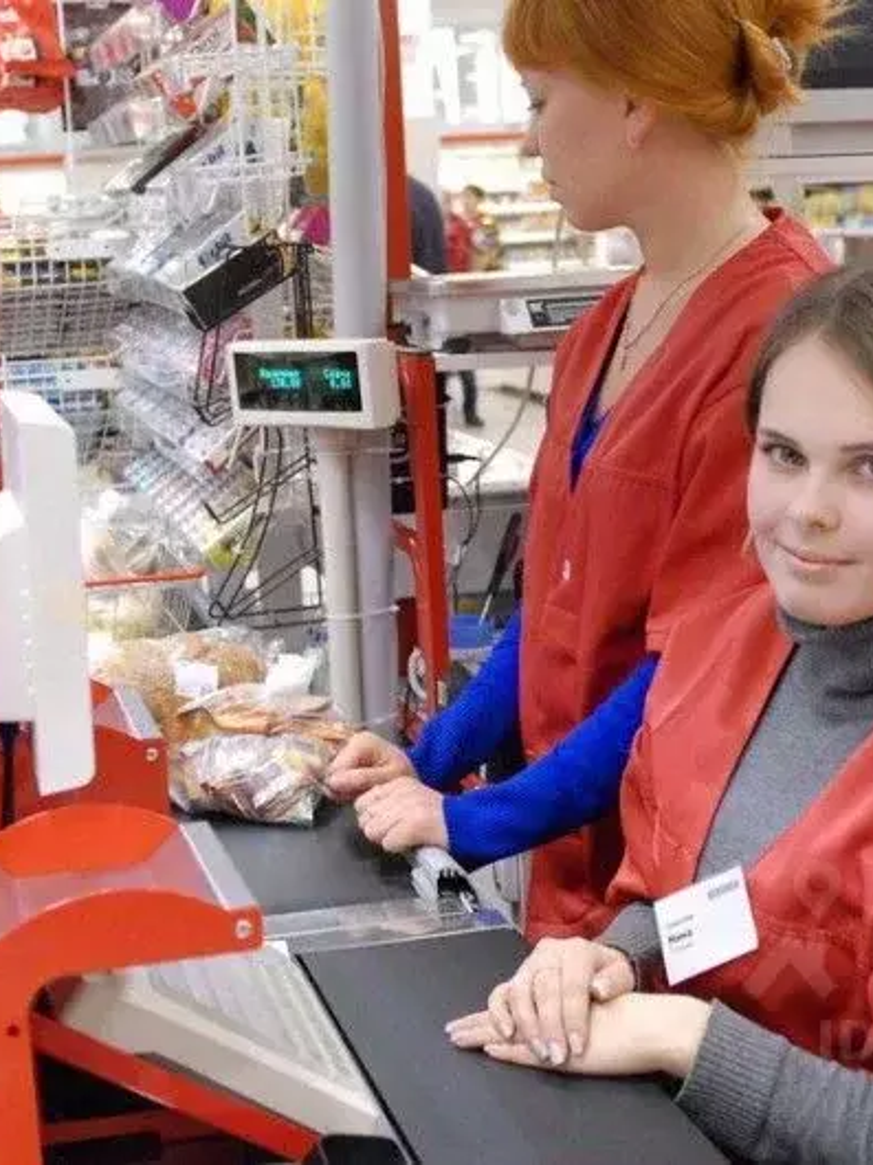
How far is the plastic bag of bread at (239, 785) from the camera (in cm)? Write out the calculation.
Opposite edges: (169, 764), (321, 785)
Actual size ≈ 17.0 cm
Size in pixels = √((321 − 169)² + (785 − 764)²) = 153 px
Focal length ≈ 1710 px
Distance = focal length × actual size / size in pixels = 1710 × 17.0 / 153 = 190.0 cm
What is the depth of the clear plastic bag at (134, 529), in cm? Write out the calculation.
Opposite edges: (83, 556), (199, 557)
Actual size ≈ 20.7 cm
Size in pixels = √((199 − 83)² + (557 − 556)²) = 116 px
Distance = focal length × actual size / size in pixels = 1710 × 20.7 / 116 = 305.1 cm
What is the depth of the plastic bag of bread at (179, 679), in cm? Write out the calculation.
Opposite edges: (93, 673), (266, 660)
Actual size ≈ 22.3 cm
Size in pixels = √((266 − 93)² + (673 − 660)²) = 173 px
Distance = focal length × actual size / size in pixels = 1710 × 22.3 / 173 = 220.4 cm
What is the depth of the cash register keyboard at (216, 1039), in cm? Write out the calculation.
Opposite edges: (67, 996), (395, 1135)
Actual size ≈ 23.5 cm
Size in pixels = √((395 − 67)² + (1135 − 996)²) = 356 px
Distance = focal length × actual size / size in pixels = 1710 × 23.5 / 356 = 112.9 cm
